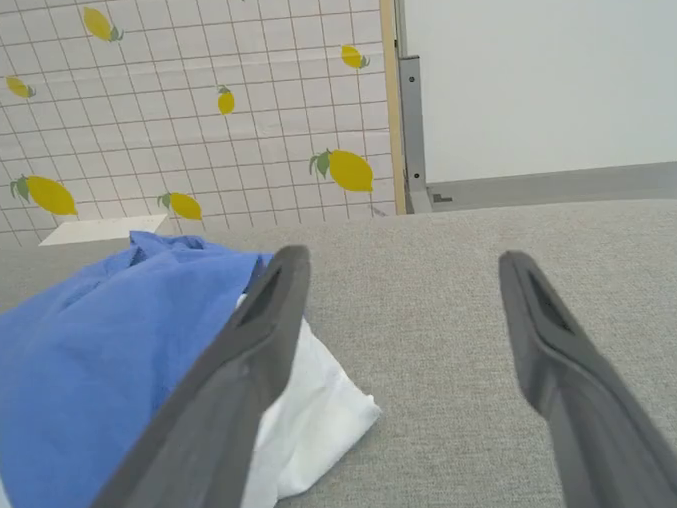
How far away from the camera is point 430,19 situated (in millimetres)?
947

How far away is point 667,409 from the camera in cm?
23.4

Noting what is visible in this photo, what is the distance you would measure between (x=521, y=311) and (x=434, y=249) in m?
0.300

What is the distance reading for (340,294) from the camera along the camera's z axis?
345 millimetres

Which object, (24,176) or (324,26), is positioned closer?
(324,26)

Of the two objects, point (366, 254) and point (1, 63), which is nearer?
point (366, 254)

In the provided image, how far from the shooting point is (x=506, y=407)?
9.63 inches

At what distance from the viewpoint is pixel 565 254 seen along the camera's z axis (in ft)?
1.170

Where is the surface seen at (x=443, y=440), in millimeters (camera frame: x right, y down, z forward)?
(50, 88, 236)

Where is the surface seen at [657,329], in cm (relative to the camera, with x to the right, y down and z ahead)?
(19.0, 4.6, 28.0)

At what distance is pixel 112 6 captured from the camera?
32.11 inches

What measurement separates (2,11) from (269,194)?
0.536m

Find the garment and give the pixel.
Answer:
(75,380)

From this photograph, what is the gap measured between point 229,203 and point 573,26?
78.3 centimetres

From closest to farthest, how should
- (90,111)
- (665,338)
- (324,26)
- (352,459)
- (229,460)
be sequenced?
(229,460) → (352,459) → (665,338) → (324,26) → (90,111)

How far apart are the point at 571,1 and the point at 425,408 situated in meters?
0.970

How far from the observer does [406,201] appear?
1059mm

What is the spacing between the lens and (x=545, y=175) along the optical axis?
3.659ft
